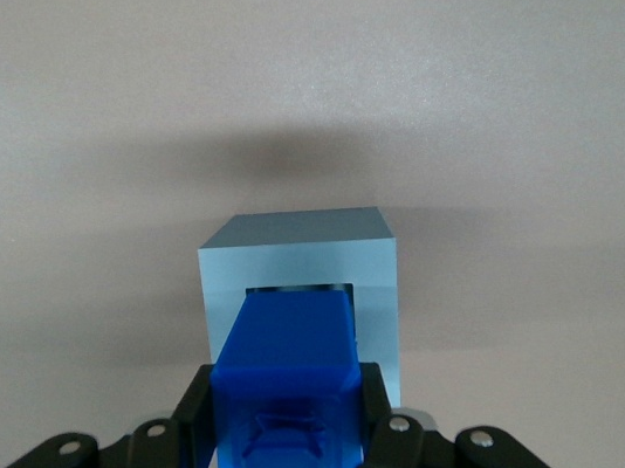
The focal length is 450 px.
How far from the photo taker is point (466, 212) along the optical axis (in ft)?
0.911

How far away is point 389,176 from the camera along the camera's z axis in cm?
27.5

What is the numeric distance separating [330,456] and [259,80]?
0.676 ft

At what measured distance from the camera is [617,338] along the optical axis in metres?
0.292

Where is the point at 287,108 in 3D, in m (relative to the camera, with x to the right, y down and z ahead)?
(-0.015, -0.075, 0.268)

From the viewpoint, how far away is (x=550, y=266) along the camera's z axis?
28.3 cm

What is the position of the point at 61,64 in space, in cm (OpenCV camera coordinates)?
(-15.0, -10.1, 26.7)

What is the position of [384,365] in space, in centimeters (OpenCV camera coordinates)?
(3.4, 6.3, 21.6)

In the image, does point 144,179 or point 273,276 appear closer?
point 273,276

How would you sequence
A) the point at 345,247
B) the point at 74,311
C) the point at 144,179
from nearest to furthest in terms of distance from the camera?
the point at 345,247 → the point at 144,179 → the point at 74,311

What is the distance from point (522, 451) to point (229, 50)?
0.804 feet

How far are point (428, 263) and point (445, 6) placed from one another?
0.153 m

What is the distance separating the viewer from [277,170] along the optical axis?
0.276 meters

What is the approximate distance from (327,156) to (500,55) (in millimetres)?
117

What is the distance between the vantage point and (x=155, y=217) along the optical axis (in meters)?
0.286

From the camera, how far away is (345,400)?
0.137 m

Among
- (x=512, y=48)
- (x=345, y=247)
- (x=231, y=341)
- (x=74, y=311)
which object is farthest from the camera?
(x=74, y=311)

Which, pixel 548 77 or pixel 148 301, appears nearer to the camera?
pixel 548 77

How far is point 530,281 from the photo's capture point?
11.26 inches

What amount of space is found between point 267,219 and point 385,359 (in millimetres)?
105

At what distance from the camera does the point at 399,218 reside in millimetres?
280

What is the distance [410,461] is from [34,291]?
29.1 centimetres
